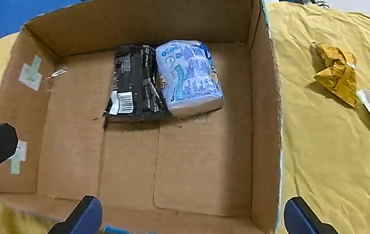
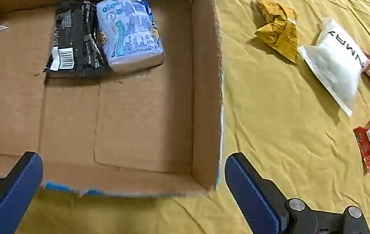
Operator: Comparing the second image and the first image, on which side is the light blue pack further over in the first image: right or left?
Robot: right
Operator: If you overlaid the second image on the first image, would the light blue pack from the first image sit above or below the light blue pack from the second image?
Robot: below
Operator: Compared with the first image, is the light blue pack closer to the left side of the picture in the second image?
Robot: yes
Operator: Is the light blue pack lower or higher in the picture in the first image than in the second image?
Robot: lower
